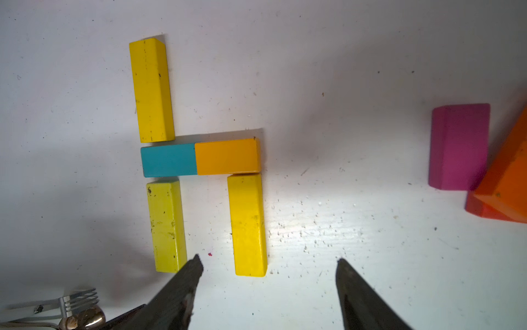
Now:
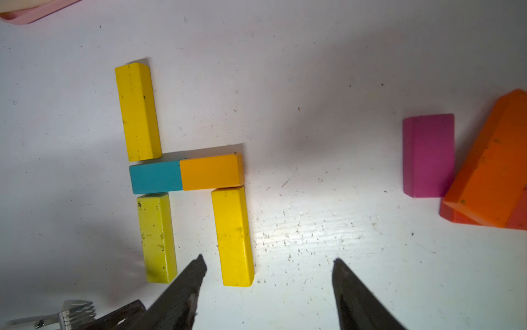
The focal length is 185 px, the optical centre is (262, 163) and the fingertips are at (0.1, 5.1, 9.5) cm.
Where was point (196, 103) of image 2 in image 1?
[214, 84]
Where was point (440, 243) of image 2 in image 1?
[464, 238]
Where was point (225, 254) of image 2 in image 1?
[238, 243]
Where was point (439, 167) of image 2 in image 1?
[470, 159]
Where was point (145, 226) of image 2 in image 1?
[155, 213]
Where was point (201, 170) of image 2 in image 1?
[218, 154]
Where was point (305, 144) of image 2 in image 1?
[327, 132]
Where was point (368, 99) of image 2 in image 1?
[396, 87]
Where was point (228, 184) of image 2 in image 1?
[246, 170]
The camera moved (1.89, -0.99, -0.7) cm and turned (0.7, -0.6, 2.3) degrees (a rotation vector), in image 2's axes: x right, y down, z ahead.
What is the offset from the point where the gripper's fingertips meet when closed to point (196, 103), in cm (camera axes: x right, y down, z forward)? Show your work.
In image 1: (214, 84)
Lens distortion: small
Corrected for the turn = (214, 84) rotated by (-0.7, 0.6, -2.3) degrees = (213, 89)
Disparity in x = 213 - 196 = 17 px
Pixels from centre = 213 - 262 = -49 px
Depth = (focal length * move right - pixels from centre * move ahead) / disparity = (185 * 1.89 - (-49) * (-0.7)) / 17 = (349.65 - 34.3) / 17 = 315.35 / 17 = 18.6 cm
Right of the camera: about -6.7 cm
Down from the camera: about -5.7 cm
Offset = (right, down, depth) - fingertips = (-6.7, -5.7, 18.6) - (0.1, 5.1, 9.5) = (-6.8, -10.8, 9.1) cm
Between the fingers? no
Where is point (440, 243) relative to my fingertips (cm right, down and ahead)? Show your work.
In image 1: (464, 238)
Lens distortion: small
Corrected for the turn = (464, 238) rotated by (-0.7, 0.6, -2.3) degrees = (472, 233)
Disparity in x = 472 - 440 = 32 px
Pixels from centre = 472 - 262 = 210 px
Depth = (focal length * move right - pixels from centre * move ahead) / disparity = (185 * 1.89 - 210 * (-0.7)) / 32 = (349.65 - (-147)) / 32 = 496.65 / 32 = 15.5 cm
Right of the camera: about 14.9 cm
Down from the camera: about 6.2 cm
Offset = (right, down, depth) - fingertips = (14.9, 6.2, 15.5) - (0.1, 5.1, 9.5) = (14.8, 1.1, 6.0) cm
Between the fingers? no
